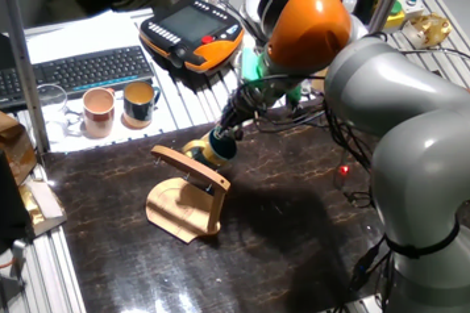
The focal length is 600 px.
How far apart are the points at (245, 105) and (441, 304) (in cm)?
58.8
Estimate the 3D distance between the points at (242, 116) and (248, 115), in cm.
1.3
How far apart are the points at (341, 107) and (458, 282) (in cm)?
32.2
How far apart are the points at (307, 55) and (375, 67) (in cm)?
19.4
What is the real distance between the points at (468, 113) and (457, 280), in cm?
23.7
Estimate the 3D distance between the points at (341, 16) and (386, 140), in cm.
32.8
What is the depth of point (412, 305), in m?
0.910
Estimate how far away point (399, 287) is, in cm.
92.6
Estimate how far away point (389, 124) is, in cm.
91.8
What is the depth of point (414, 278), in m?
0.889
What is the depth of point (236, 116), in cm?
129.9
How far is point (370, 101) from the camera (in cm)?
90.6
